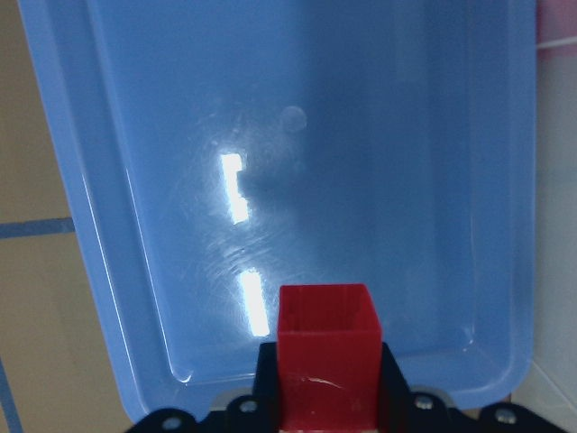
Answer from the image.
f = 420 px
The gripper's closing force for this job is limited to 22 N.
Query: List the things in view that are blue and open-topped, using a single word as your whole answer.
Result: Tray
Query: the depth at pixel 317,406?
Result: I'd estimate 11.3 cm.
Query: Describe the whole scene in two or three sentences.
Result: A shallow blue tray with nothing in it lies on a tan surface with dark lines, and bright light reflects off its glossy base. At the bottom of the view, a red block sits between the black parts of a gripper. A pale object runs along the right edge, with a patch of red in the upper corner.
Query: the depth at pixel 209,13?
Result: 23.8 cm or so.
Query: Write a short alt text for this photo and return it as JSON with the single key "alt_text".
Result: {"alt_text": "A red block at a black gripper above an empty blue tray on a tan tiled surface"}
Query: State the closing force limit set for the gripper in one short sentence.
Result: The closing force limit is 22 N.
Query: Roughly how much farther back than the red block near 324,346 is pixel 192,243?
Result: 14.1 cm behind.
